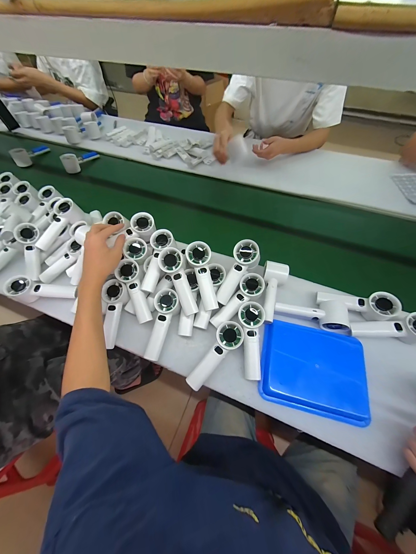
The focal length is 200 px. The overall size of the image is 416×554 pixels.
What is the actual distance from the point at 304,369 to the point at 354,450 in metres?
0.15

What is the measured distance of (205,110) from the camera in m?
1.28

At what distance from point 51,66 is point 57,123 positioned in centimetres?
61.9

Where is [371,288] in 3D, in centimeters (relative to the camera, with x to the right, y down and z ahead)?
(63.1, 4.3, 77.5)

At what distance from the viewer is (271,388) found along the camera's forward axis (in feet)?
1.37

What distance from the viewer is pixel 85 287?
39.4cm

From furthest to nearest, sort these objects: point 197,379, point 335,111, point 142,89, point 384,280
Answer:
point 142,89 > point 335,111 > point 384,280 > point 197,379

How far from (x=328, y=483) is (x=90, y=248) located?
75.7 centimetres

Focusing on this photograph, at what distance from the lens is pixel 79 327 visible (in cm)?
36.3

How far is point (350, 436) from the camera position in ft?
1.25

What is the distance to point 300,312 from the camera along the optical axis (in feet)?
1.53

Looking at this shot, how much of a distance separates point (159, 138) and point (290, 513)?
3.969ft

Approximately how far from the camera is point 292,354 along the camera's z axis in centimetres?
44.8

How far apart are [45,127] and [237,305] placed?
126.7 cm

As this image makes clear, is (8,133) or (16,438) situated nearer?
(16,438)

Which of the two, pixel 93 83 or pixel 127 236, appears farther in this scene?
pixel 93 83

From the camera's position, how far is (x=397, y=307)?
43.4 centimetres

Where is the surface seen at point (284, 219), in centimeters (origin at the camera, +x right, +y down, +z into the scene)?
(31.5, -23.6, 82.1)

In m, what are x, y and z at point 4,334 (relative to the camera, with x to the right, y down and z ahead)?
(-0.695, 0.198, 0.685)

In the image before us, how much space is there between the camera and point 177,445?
3.058ft

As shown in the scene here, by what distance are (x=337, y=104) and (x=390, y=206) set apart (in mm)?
446

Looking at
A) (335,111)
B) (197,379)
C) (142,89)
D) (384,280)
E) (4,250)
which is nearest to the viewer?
(197,379)

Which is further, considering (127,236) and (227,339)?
(127,236)
